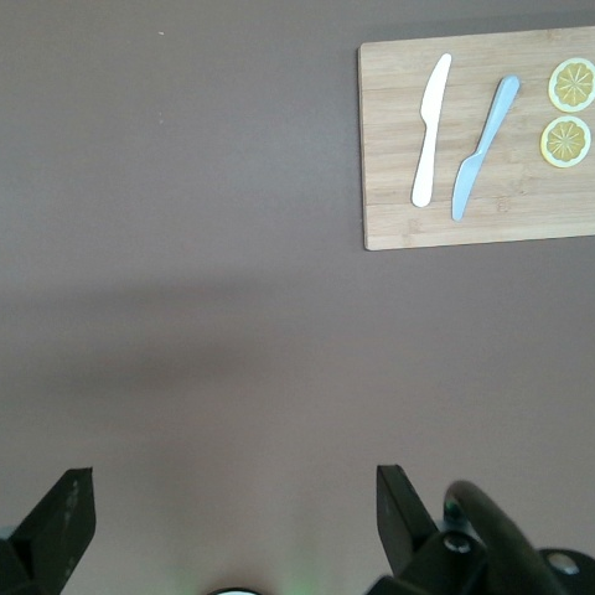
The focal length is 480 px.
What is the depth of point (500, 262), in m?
0.600
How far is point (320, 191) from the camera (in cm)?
58.4
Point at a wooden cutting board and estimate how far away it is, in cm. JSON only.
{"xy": [524, 198], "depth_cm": 57.5}
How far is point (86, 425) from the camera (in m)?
0.637
